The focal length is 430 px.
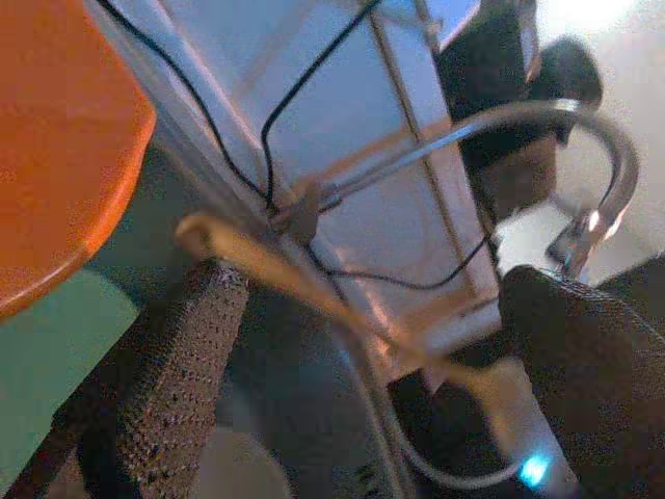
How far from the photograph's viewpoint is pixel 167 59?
37.2 cm

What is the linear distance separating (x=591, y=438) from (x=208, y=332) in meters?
0.07

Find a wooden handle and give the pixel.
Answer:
[311, 295]

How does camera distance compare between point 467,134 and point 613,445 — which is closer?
point 613,445

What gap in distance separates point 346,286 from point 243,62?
32.9cm

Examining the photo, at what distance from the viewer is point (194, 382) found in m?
0.07

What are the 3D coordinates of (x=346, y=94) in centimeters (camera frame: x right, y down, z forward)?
(1.1, -16.1, 43.3)

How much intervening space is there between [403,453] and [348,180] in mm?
333

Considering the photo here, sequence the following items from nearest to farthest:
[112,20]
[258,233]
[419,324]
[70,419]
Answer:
[70,419] → [112,20] → [258,233] → [419,324]

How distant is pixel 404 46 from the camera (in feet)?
1.32

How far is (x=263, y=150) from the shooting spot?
46.5 centimetres

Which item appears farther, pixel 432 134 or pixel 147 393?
pixel 432 134

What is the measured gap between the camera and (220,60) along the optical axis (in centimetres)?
39.9

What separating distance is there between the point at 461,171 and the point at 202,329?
49.6cm

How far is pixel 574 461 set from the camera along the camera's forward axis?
0.236ft

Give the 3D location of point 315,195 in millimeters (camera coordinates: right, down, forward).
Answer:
(-22, -59, 452)

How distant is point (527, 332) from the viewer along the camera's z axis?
0.09 meters

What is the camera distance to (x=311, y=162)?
1.603 feet
